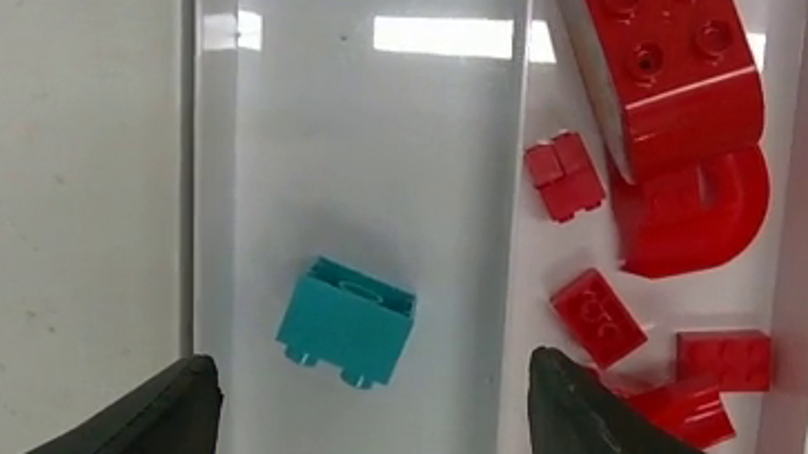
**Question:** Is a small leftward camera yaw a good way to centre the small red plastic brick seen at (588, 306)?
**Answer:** No

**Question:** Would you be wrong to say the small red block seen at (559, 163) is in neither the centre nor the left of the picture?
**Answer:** No

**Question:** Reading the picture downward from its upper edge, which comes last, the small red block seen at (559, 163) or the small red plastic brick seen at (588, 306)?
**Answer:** The small red plastic brick

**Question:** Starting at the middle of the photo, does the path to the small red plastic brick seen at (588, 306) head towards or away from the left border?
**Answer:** Away from

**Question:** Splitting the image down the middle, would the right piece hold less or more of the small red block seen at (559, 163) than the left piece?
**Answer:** More

